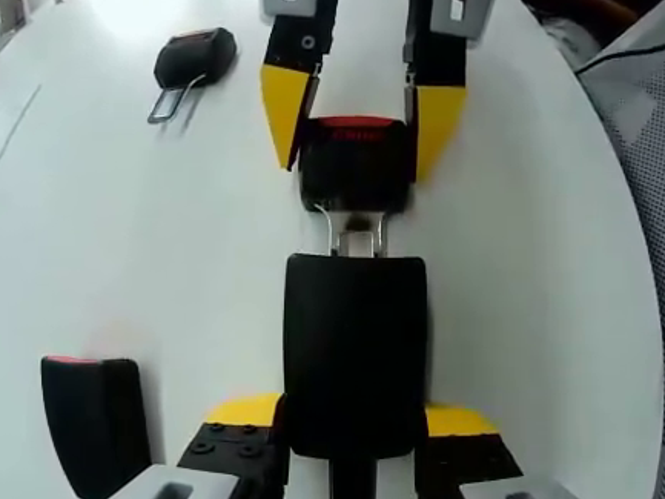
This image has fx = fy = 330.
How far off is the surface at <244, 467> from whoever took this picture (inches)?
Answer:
approximately 2.6 in
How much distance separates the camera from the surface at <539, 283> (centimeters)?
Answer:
approximately 13.5 cm
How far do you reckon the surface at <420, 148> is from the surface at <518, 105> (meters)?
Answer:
approximately 0.107 m
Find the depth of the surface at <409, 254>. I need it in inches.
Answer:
approximately 5.6 in
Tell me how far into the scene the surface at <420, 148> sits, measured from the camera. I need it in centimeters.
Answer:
approximately 13.3 cm
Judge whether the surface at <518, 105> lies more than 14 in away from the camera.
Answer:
no
